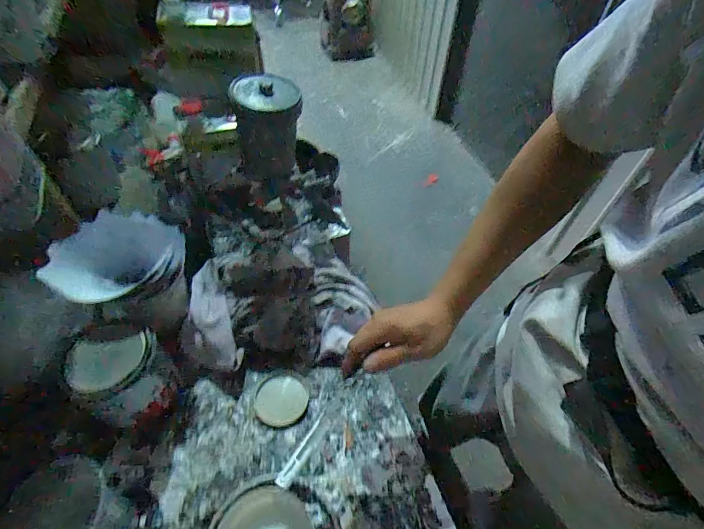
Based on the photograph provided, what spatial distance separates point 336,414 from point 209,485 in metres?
0.187

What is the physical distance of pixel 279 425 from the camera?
530mm

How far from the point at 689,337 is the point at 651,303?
1.13 inches

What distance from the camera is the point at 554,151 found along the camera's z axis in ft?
1.297

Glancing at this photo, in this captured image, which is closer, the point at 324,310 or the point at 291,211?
the point at 324,310

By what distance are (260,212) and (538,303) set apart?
1.630 feet

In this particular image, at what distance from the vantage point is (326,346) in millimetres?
594

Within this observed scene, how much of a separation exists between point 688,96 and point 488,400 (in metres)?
0.409

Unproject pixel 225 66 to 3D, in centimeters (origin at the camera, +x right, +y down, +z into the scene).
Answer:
(-27.0, -42.3, 79.9)

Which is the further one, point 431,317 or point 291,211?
point 291,211

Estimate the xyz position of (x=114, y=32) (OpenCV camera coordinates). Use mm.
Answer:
(-476, -466, 750)

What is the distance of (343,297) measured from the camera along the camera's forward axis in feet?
2.153

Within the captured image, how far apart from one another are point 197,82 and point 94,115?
8.85 inches

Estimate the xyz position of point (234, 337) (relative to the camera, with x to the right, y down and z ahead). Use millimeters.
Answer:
(-177, 111, 565)

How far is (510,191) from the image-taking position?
1.390 ft

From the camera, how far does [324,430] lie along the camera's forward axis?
0.530m

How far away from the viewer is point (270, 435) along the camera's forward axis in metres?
0.521

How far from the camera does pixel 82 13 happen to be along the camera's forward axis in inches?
28.80

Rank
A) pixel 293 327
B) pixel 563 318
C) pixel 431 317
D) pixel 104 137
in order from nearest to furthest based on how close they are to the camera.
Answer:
pixel 563 318 < pixel 431 317 < pixel 293 327 < pixel 104 137

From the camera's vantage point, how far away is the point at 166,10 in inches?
26.10

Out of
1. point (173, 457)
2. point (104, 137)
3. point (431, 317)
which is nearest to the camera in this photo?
point (431, 317)

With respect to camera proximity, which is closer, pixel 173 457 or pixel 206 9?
pixel 173 457

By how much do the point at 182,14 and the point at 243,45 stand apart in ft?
0.392
